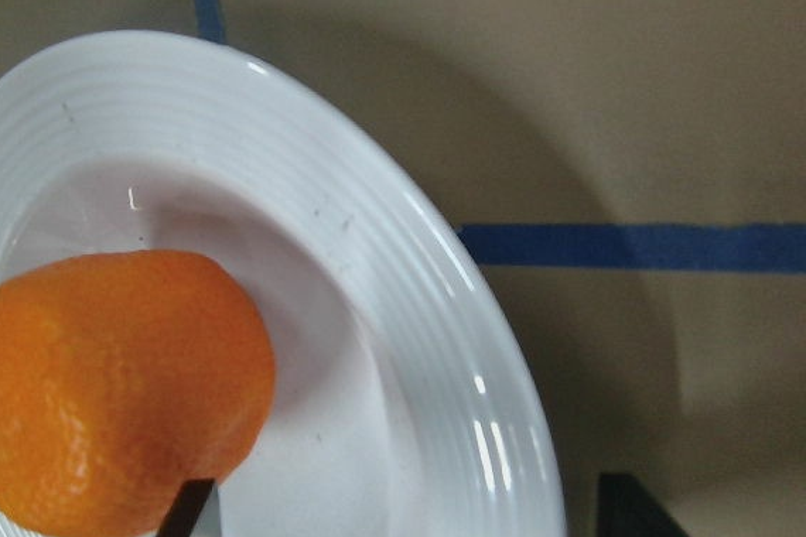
Moving the orange at (x=113, y=376) over to the plate at (x=399, y=475) requires a horizontal shift in the frame to the right.
Looking at the image, the plate at (x=399, y=475) is positioned relative to the orange at (x=113, y=376) in this vertical direction: down.
